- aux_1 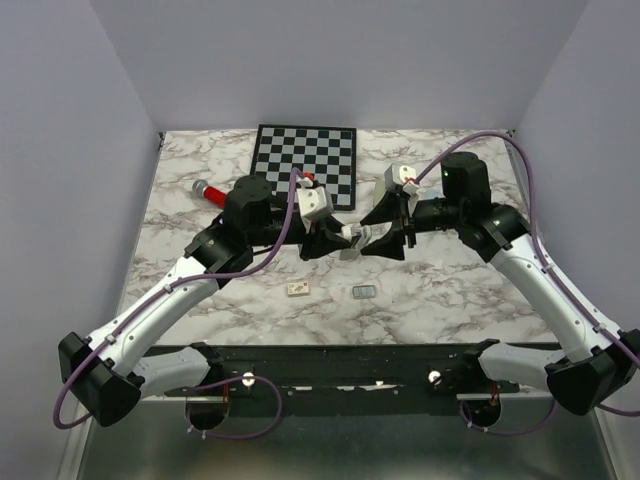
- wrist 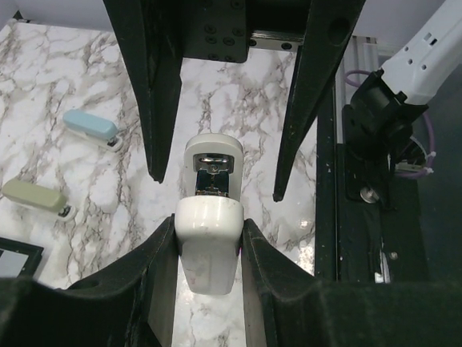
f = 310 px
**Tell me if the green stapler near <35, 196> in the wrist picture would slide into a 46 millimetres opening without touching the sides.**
Yes

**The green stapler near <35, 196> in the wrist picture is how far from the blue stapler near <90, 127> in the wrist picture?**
136 millimetres

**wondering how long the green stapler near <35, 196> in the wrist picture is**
106 millimetres

